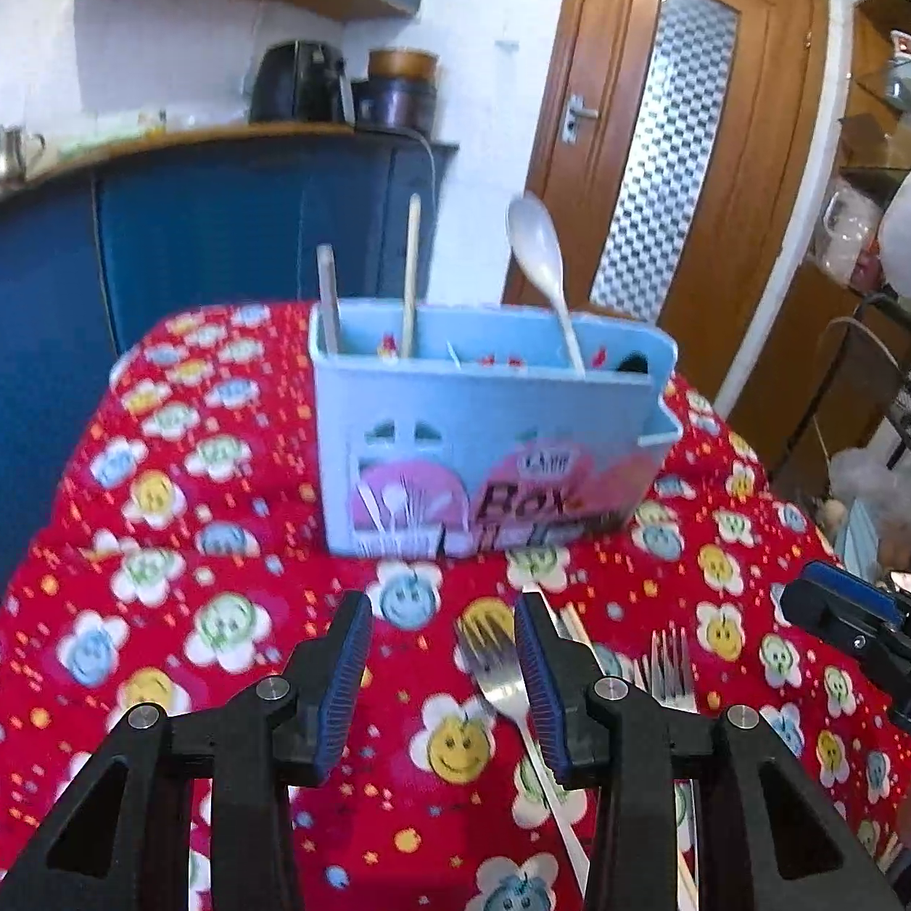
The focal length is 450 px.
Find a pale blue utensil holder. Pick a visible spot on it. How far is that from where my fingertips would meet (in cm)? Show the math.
Where the fingertips would meet: pixel (446, 604), depth ≈ 13.1 cm
Pale blue utensil holder: pixel (439, 457), depth ≈ 18.4 cm
Forward = object depth - fingertip depth = 18.4 - 13.1 = 5.3 cm
Right of the fingertips ≈ -0.3 cm
Down from the fingertips ≈ -4.7 cm
Total distance = sqrt(forward^2 + right^2 + down^2) = sqrt(5.3^2 + (-0.3)^2 + (-4.7)^2) = 7.1 cm
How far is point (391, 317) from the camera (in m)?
0.199
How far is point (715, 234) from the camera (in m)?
1.081
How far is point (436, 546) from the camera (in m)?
0.225
